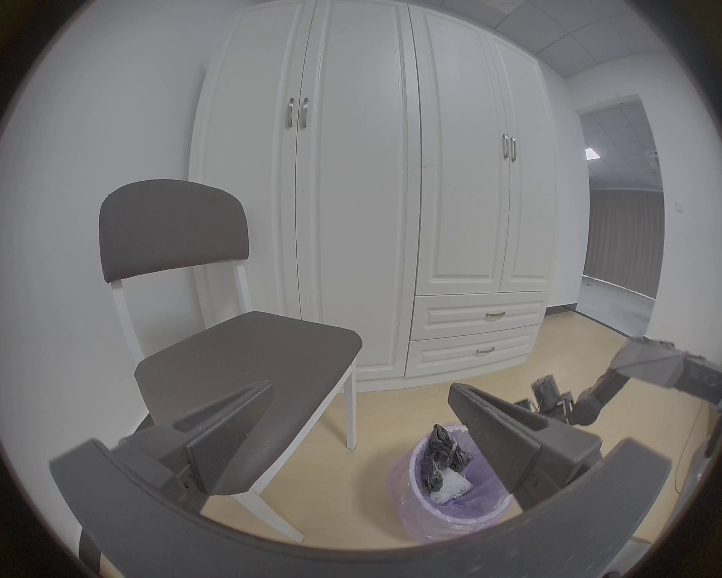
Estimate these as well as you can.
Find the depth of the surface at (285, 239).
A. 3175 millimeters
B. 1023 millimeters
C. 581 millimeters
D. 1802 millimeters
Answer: C
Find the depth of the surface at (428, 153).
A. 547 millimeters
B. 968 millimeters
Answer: A
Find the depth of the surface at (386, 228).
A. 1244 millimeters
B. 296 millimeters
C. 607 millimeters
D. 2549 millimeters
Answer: C
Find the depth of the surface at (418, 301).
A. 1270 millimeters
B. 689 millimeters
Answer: B
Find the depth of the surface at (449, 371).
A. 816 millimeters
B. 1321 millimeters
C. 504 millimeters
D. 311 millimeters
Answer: A
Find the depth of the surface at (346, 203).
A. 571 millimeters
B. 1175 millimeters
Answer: A
